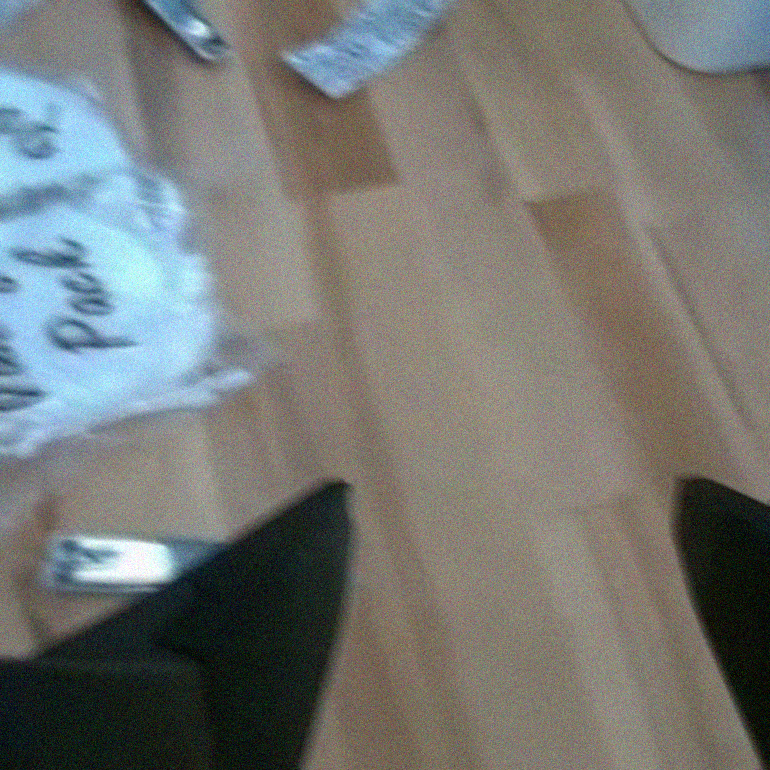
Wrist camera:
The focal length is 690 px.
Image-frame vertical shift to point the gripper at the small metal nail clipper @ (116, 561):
Down
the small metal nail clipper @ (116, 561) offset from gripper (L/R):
Left by 10.4 cm
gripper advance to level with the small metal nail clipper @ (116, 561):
6.1 cm
